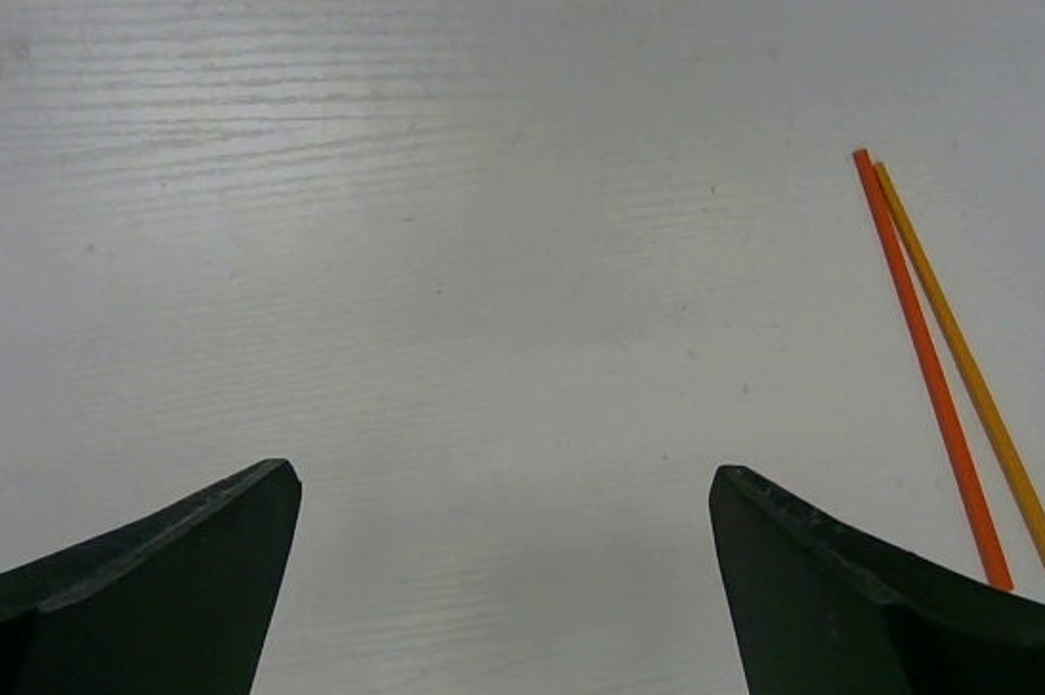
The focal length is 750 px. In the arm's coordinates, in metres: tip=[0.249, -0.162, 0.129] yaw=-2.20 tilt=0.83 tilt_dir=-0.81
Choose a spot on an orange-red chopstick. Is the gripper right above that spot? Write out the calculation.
Orange-red chopstick: at (931, 373)
Going straight down, the gripper lands at: (453, 418)
Error right in the image: about 0.183 m
Error up in the image: about 0.015 m
Image right, in the arm's axes = (cos(yaw), sin(yaw)) = (cos(-2.20), sin(-2.20)) = (-0.589, -0.808)
Image up, in the arm's axes = (-sin(yaw), cos(yaw)) = (0.808, -0.589)
Move = error right * image right + error up * image up = 0.183 * (-0.589, -0.808) + 0.015 * (0.808, -0.589) = (-0.096, -0.157) m
Goal = tip + move = (0.249, -0.162) + (-0.096, -0.157) = (0.153, -0.319) m
Distance to move = sqrt((-0.096)^2 + (-0.157)^2) = 0.184 m
Lined up (within 0.02 m)? 0.184 >= 0.02, so no
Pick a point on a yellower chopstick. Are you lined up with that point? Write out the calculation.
Yellower chopstick: at (973, 373)
Going straight down, the gripper lands at: (453, 418)
Error right in the image: about 0.202 m
Error up in the image: about 0.015 m
Image right, in the arm's axes = (cos(yaw), sin(yaw)) = (cos(-2.20), sin(-2.20)) = (-0.589, -0.808)
Image up, in the arm's axes = (-sin(yaw), cos(yaw)) = (0.808, -0.589)
Move = error right * image right + error up * image up = 0.202 * (-0.589, -0.808) + 0.015 * (0.808, -0.589) = (-0.107, -0.172) m
Goal = tip + move = (0.249, -0.162) + (-0.107, -0.172) = (0.142, -0.334) m
Distance to move = sqrt((-0.107)^2 + (-0.172)^2) = 0.203 m
Lined up (within 0.02 m)? 0.203 >= 0.02, so no
